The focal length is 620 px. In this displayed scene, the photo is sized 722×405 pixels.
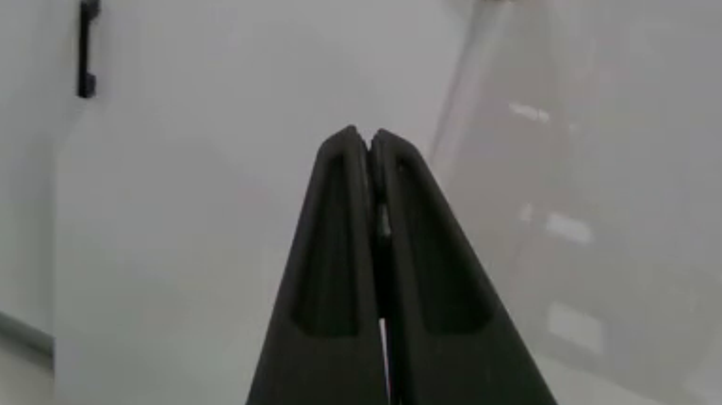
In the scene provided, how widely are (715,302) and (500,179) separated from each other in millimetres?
486

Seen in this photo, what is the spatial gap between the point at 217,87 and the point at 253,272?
223 millimetres

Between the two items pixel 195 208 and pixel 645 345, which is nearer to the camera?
pixel 195 208

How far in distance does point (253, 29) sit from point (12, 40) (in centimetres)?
32.1

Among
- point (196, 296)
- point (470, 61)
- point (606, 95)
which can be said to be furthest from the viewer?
point (606, 95)

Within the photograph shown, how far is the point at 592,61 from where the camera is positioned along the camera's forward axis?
113.4 centimetres

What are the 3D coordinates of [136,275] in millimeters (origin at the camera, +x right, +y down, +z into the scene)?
(-287, 95, 781)

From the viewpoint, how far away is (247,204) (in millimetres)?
688

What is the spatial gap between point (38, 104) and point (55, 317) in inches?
12.46

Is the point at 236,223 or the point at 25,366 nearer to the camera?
the point at 236,223

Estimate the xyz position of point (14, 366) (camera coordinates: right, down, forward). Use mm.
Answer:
(-544, 258, 950)

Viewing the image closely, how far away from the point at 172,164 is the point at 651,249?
990mm

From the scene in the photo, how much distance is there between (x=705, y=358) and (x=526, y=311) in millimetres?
367

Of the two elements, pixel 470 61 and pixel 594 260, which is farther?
pixel 594 260

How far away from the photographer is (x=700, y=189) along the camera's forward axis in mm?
1191

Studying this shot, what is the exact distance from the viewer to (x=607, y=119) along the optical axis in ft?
3.854

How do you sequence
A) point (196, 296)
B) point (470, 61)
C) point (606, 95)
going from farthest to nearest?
point (606, 95) > point (196, 296) > point (470, 61)

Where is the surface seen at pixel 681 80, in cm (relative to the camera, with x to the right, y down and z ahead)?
(56.6, -21.7, 111.2)

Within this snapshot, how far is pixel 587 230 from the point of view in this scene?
1285 millimetres

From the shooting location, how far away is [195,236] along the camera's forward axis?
2.373 ft

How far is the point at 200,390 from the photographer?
849 millimetres

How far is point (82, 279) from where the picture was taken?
2.692 feet

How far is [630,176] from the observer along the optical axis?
1.213 m
